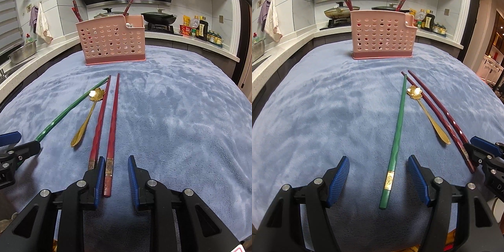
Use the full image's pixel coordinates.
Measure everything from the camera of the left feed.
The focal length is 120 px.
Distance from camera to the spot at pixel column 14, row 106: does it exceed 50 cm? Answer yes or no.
no

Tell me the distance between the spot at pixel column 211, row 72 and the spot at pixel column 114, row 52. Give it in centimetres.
28.1 cm

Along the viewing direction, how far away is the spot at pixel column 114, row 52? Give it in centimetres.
That's 29.6 cm.

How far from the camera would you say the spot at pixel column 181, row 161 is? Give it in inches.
Around 4.6 in.

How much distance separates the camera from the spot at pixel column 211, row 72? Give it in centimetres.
Depth: 26.3 cm.

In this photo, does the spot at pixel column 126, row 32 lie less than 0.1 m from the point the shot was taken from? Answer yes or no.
no

